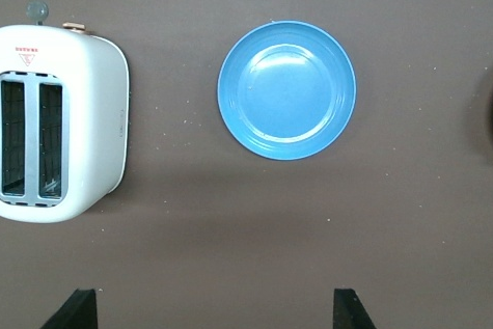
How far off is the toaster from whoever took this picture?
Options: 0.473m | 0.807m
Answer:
0.473m
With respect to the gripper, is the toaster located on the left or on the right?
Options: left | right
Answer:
left
